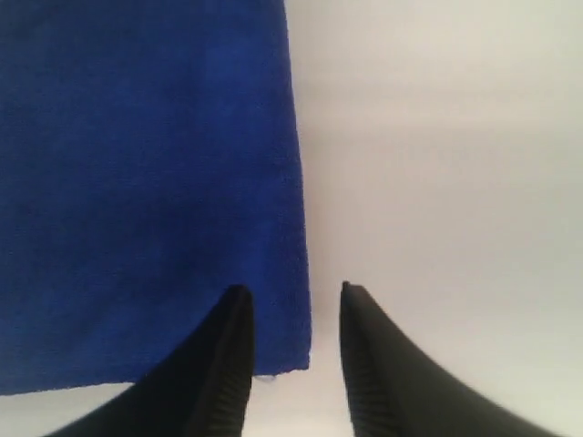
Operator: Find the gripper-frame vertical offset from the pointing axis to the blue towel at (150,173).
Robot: Up 0.023 metres
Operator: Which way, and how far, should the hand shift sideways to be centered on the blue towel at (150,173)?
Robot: Left 0.053 metres
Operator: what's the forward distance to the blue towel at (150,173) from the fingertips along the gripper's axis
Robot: 0.057 metres
